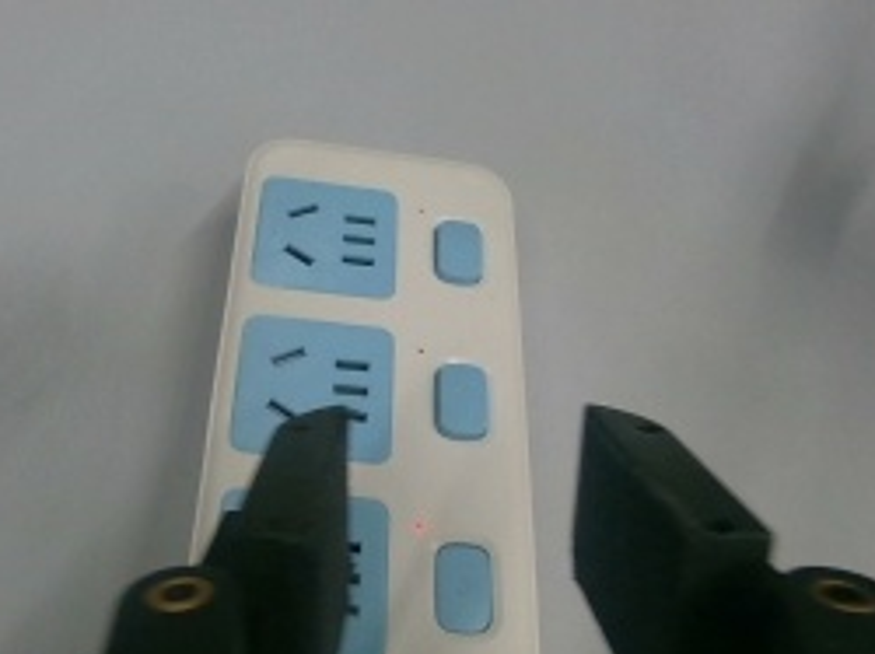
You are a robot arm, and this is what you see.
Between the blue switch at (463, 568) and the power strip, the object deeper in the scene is the power strip.
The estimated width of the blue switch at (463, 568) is 0.01 meters.
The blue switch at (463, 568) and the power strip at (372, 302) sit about 0.07 meters from each other.
